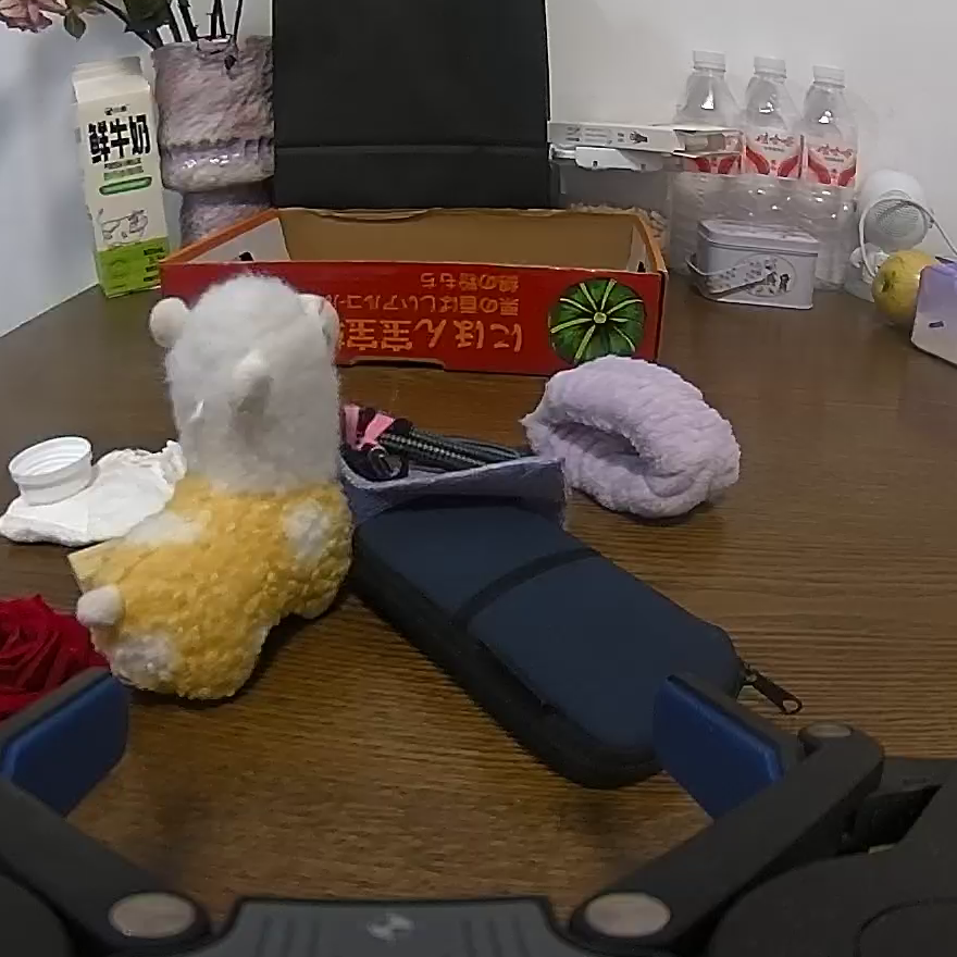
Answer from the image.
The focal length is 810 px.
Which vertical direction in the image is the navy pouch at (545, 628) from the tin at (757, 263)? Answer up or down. down
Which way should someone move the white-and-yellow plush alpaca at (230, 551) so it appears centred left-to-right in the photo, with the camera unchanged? right
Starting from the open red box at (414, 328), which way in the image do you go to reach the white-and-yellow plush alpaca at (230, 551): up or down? down
